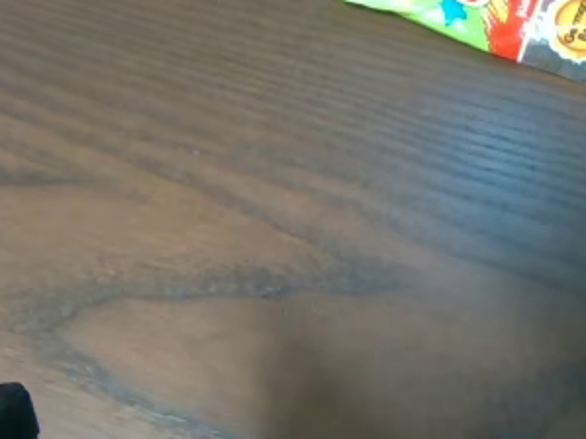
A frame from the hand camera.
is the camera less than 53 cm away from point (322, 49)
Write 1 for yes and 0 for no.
1
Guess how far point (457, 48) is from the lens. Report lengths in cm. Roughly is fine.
Point (457, 48) has a depth from the camera of 23 cm.
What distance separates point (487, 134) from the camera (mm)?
The depth of point (487, 134) is 213 mm.
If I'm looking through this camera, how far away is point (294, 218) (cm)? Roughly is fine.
The z-distance from the camera to point (294, 218) is 20 cm.
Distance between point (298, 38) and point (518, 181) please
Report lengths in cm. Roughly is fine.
The actual distance between point (298, 38) and point (518, 181) is close to 10 cm.
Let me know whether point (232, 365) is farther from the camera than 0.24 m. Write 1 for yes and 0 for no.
0
